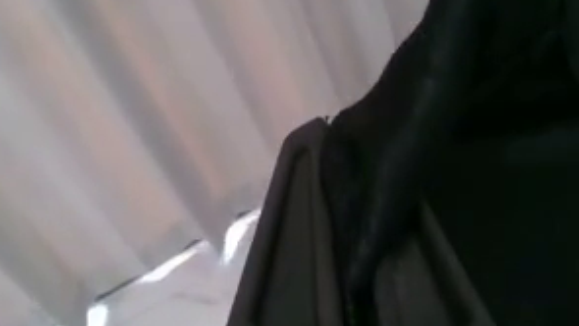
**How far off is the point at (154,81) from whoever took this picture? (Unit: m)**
roughly 1.29 meters

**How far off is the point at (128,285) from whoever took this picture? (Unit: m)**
roughly 1.56 meters

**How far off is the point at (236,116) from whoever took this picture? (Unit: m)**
roughly 1.43 meters

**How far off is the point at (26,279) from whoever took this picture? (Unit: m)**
roughly 1.36 meters

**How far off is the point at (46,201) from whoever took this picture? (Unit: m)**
roughly 1.33 meters

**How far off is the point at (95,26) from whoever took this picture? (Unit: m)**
roughly 1.16 meters

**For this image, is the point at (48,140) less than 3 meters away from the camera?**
yep

